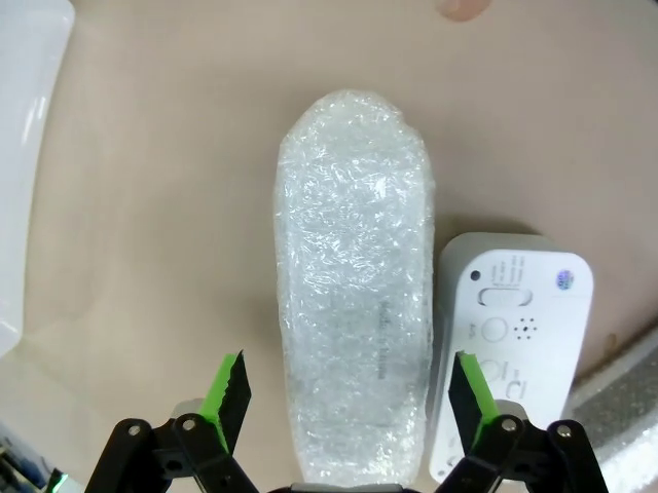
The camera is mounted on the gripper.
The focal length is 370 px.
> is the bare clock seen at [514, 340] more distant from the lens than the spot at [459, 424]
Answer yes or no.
Yes.
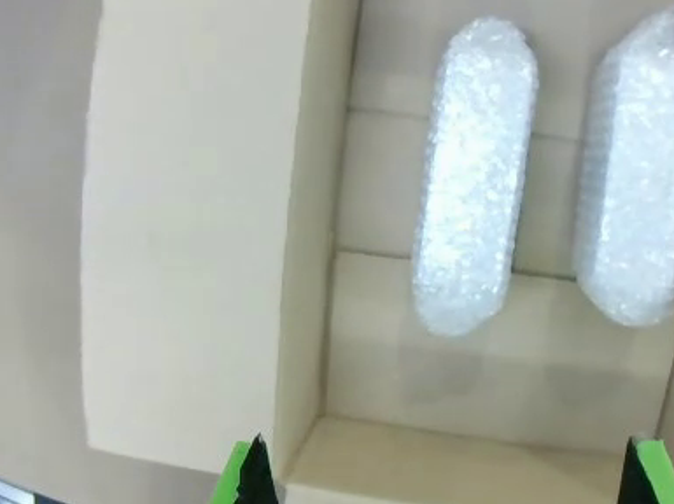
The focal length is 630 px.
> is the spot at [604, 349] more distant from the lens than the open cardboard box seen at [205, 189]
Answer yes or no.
Yes.
